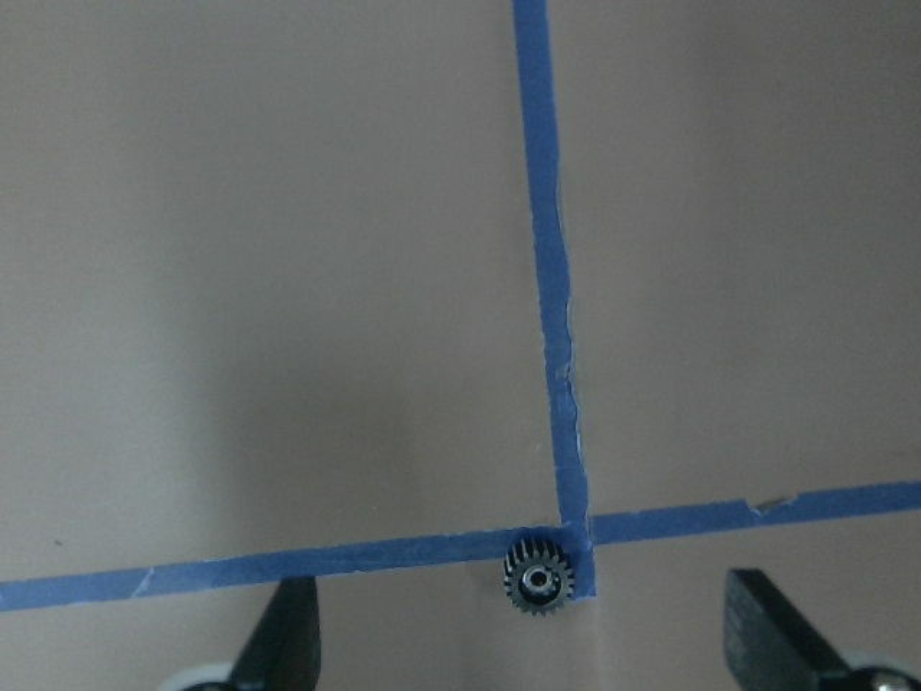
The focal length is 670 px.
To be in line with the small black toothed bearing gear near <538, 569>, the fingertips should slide 1.0cm right.
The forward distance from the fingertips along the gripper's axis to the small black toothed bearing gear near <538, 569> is 4.4cm.
